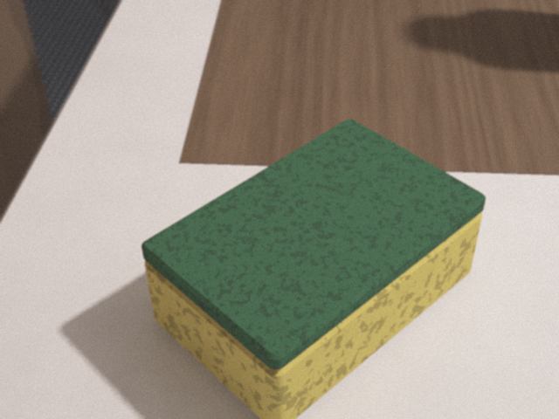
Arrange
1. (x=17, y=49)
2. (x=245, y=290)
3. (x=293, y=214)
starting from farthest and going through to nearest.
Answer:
(x=17, y=49) → (x=293, y=214) → (x=245, y=290)

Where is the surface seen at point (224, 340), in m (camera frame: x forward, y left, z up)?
(0.214, 0.015, -0.035)

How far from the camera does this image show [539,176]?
0.985 ft

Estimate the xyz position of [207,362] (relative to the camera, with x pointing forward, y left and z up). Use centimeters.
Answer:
(23.2, 2.1, -4.5)

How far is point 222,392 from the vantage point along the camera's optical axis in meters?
0.231

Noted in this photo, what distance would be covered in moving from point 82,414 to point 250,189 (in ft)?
0.267

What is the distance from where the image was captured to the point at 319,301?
210mm

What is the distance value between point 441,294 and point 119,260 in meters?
0.108

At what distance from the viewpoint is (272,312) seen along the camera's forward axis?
8.18 inches

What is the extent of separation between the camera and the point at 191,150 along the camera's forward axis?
1.032 feet

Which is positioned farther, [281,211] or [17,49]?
[17,49]

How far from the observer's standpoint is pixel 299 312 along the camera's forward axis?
0.208m

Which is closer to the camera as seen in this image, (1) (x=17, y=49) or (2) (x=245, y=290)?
(2) (x=245, y=290)

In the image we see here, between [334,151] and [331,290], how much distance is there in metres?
0.060

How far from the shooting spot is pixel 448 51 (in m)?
0.367

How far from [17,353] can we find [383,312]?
0.365 ft

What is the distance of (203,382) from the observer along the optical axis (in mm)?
233

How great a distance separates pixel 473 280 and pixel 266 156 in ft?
0.313

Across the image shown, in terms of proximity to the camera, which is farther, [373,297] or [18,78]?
[18,78]

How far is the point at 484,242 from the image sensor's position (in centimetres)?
27.5

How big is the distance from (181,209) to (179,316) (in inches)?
2.63

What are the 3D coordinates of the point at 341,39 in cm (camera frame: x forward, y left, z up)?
(37.6, -2.9, 8.0)

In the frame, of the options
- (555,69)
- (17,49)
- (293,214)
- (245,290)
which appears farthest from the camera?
(17,49)
